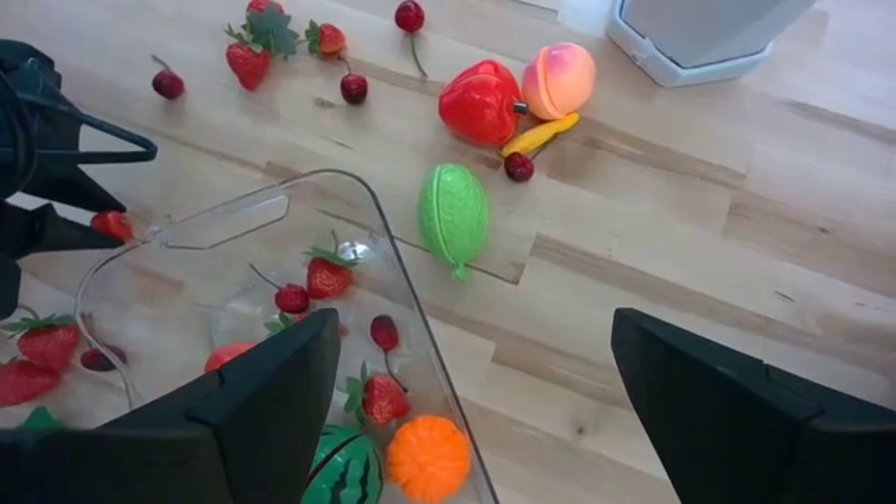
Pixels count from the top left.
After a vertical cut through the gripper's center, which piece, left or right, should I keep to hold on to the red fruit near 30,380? left
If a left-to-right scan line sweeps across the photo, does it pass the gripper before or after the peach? before
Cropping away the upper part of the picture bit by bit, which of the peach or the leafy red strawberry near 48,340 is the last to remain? the leafy red strawberry
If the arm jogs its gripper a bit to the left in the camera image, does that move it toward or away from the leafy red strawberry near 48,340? toward
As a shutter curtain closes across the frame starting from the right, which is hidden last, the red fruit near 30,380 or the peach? the red fruit
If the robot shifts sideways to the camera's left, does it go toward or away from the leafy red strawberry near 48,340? toward
